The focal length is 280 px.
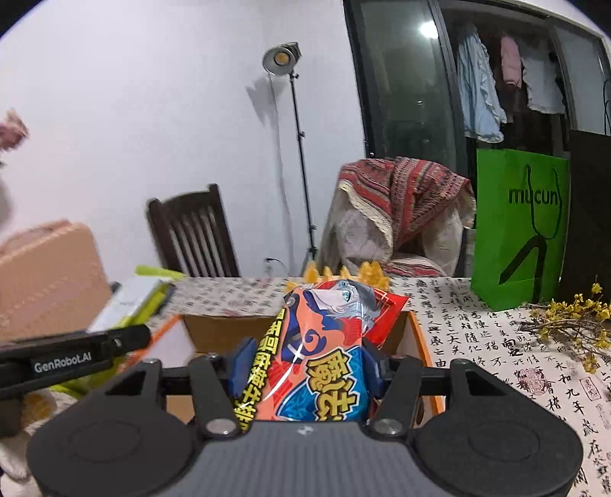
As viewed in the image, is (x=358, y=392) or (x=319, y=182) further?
(x=319, y=182)

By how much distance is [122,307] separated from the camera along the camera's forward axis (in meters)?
0.19

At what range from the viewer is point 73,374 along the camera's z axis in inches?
3.78

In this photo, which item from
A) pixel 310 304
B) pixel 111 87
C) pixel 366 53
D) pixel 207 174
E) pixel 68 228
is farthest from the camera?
pixel 366 53

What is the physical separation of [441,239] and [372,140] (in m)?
0.98

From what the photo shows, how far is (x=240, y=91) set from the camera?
130.2 cm

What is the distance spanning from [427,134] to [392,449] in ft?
6.55

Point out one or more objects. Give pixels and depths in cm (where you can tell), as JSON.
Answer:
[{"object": "green paper bag", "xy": [519, 226], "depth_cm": 35.1}, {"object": "chair", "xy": [190, 237], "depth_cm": 97.4}, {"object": "black bag", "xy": [589, 213]}, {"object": "lamp stand", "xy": [300, 152], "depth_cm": 155.5}, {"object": "green packet", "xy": [129, 301], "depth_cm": 19.1}]

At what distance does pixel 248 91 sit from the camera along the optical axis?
1.39 meters

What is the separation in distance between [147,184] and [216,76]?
732mm

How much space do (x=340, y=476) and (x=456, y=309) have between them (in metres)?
0.47

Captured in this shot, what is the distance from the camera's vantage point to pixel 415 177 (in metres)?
0.93

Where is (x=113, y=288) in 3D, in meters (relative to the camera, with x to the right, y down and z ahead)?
(-0.442, 0.027, 0.542)

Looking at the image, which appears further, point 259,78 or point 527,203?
point 259,78

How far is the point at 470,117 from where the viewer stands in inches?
72.46

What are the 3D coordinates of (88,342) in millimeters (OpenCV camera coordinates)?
(-108, 33, 107)

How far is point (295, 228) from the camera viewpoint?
1.81 m

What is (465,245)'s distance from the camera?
3.615 ft
